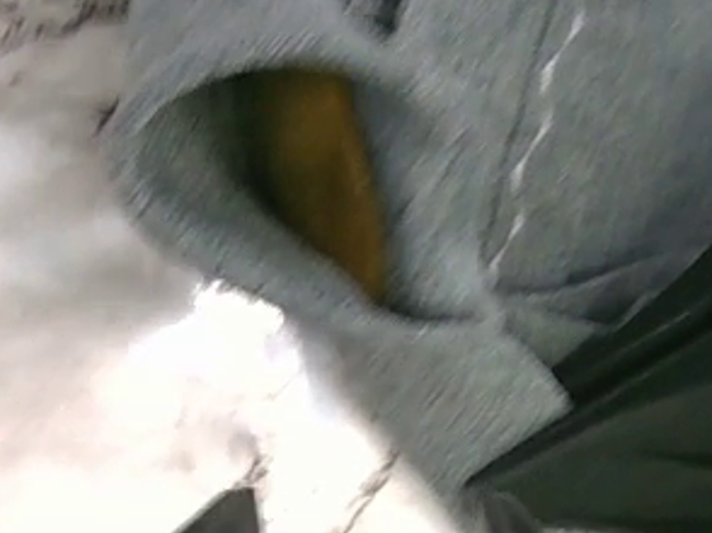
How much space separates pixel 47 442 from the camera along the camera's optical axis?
18.9 centimetres

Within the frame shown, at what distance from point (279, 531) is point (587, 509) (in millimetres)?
72

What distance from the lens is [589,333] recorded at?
222 millimetres

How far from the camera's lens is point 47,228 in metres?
0.182

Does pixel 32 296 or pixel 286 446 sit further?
pixel 286 446

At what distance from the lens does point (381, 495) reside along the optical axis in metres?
0.229

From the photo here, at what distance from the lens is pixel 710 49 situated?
0.239m

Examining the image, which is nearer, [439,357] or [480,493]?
[439,357]

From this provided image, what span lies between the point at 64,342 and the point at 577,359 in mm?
111

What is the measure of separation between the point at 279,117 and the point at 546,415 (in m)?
0.088

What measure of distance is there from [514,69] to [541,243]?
0.040 metres

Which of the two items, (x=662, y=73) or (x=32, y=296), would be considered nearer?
(x=32, y=296)

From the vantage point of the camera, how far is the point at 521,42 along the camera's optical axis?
215 mm

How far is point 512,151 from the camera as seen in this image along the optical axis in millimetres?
218

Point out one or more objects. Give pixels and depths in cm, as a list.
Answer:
- gold utensil (320,173): 16.5 cm

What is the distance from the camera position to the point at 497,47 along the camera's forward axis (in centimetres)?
21.2

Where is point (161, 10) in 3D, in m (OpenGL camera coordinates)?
(-0.028, 0.036, -0.143)

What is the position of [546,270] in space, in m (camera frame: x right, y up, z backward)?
(0.046, -0.001, -0.228)
